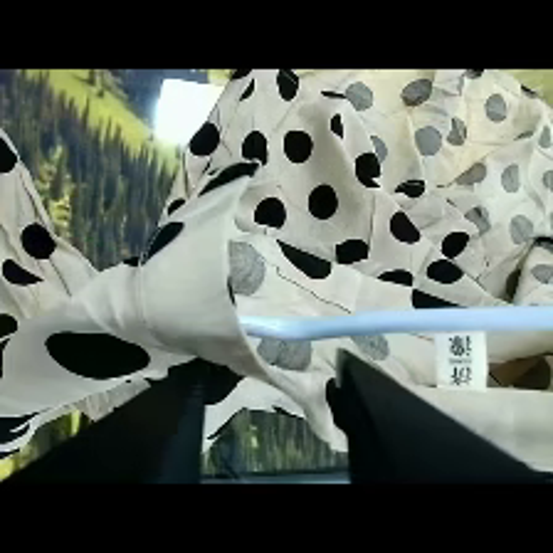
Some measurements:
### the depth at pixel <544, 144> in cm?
56.1

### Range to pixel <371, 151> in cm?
49.1

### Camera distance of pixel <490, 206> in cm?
51.8

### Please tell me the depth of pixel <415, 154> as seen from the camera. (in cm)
51.9

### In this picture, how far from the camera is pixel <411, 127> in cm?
52.5

